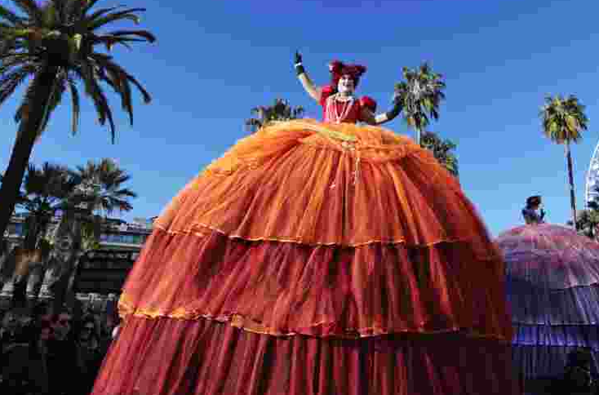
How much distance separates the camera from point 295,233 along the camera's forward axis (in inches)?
121

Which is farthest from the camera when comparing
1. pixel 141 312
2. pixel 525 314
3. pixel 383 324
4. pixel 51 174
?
pixel 51 174

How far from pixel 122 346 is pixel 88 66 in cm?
1394

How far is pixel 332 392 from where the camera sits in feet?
8.58

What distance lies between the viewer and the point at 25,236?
22.6 m

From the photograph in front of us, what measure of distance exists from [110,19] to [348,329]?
15.6 m

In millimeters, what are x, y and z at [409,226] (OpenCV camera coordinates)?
(800, 213, 3173)

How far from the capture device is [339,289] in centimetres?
289

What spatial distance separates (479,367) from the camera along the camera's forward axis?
2.87 meters

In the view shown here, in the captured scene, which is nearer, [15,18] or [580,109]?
[15,18]

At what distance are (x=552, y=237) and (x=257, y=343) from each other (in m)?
5.74

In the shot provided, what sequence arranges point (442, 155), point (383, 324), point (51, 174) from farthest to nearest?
point (442, 155), point (51, 174), point (383, 324)

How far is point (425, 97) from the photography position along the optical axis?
30.0 metres

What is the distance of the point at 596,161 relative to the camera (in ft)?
123

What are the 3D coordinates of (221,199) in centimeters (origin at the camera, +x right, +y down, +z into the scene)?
(-59, 2, 345)

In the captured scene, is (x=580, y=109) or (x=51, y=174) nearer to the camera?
(x=51, y=174)

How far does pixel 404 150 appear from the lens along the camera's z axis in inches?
151

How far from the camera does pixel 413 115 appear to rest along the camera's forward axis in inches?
1171

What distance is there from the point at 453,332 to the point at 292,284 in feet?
3.67

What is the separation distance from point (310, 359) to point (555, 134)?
34.9 meters

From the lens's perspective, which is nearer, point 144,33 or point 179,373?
point 179,373

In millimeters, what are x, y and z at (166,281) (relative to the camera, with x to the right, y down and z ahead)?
(-957, 610, 3254)

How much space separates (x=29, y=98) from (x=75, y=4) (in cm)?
329
